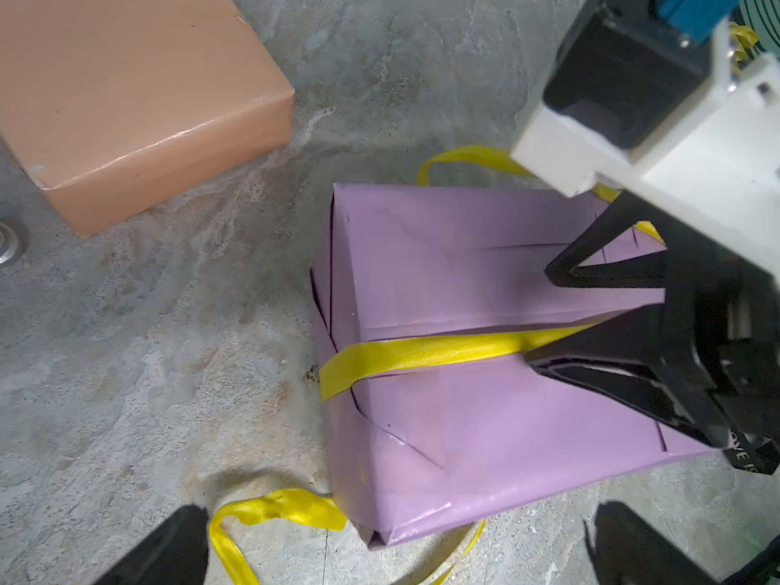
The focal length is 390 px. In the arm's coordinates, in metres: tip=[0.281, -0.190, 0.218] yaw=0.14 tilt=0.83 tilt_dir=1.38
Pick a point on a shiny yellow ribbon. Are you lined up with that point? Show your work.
Shiny yellow ribbon: at (293, 504)
Going straight down, the gripper lands at: (303, 456)
Offset right in the image ~ -0.007 m
Offset up in the image ~ -0.026 m
Image right, in the arm's axes = (cos(yaw), sin(yaw)) = (cos(0.14), sin(0.14)) = (0.990, 0.140)
Image up, in the arm's axes = (-sin(yaw), cos(yaw)) = (-0.140, 0.990)
Move = offset right * image right + offset up * image up = -0.007 * (0.990, 0.140) + (-0.026) * (-0.140, 0.990) = (-0.003, -0.027) m
Goal = tip + move = (0.281, -0.190) + (-0.003, -0.027) = (0.278, -0.217) m
Length of the move = sqrt((-0.003)**2 + (-0.027)**2) = 0.027 m
Lined up (within 0.02 m)? 0.027 >= 0.02, so no
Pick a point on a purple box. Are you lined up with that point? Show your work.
Purple box: at (456, 443)
Going straight down, the gripper lands at: (303, 456)
Offset right in the image ~ 0.055 m
Offset up in the image ~ 0.012 m
Image right, in the arm's axes = (cos(yaw), sin(yaw)) = (cos(0.14), sin(0.14)) = (0.990, 0.140)
Image up, in the arm's axes = (-sin(yaw), cos(yaw)) = (-0.140, 0.990)
Move = offset right * image right + offset up * image up = 0.055 * (0.990, 0.140) + 0.012 * (-0.140, 0.990) = (0.053, 0.020) m
Goal = tip + move = (0.281, -0.190) + (0.053, 0.020) = (0.334, -0.170) m
Length of the move = sqrt(0.053**2 + 0.020**2) = 0.057 m
Lined up (within 0.02 m)? 0.057 >= 0.02, so no
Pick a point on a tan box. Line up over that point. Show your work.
Tan box: at (122, 77)
Going straight down, the gripper lands at: (303, 456)
Offset right in the image ~ -0.134 m
Offset up in the image ~ 0.216 m
Image right, in the arm's axes = (cos(yaw), sin(yaw)) = (cos(0.14), sin(0.14)) = (0.990, 0.140)
Image up, in the arm's axes = (-sin(yaw), cos(yaw)) = (-0.140, 0.990)
Move = offset right * image right + offset up * image up = -0.134 * (0.990, 0.140) + 0.216 * (-0.140, 0.990) = (-0.163, 0.195) m
Goal = tip + move = (0.281, -0.190) + (-0.163, 0.195) = (0.118, 0.005) m
Length of the move = sqrt((-0.163)**2 + 0.195**2) = 0.254 m
Lined up before moving (within 0.02 m)? 0.254 >= 0.02, so no
